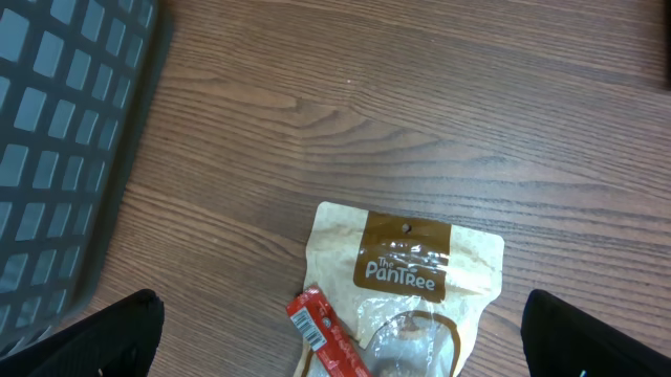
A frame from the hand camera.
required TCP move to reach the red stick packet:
Left by 21mm; down by 141mm; forward by 135mm.
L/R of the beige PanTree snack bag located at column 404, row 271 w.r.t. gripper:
Right.
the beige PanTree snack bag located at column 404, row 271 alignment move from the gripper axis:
Right by 55mm; down by 109mm.
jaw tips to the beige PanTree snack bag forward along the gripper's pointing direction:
147mm.
